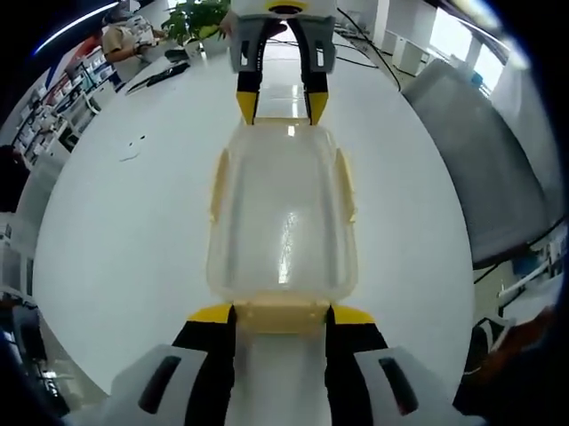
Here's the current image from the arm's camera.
distance camera to the spot at (208,257) (inches): 7.3
distance camera to the spot at (290,376) (inches): 5.4
distance camera to the spot at (409,106) (inches): 11.9
distance camera to the spot at (153,304) (inches): 6.6
distance camera to the spot at (413,132) (inches): 10.3
distance camera to the spot at (299,60) (inches): 15.4
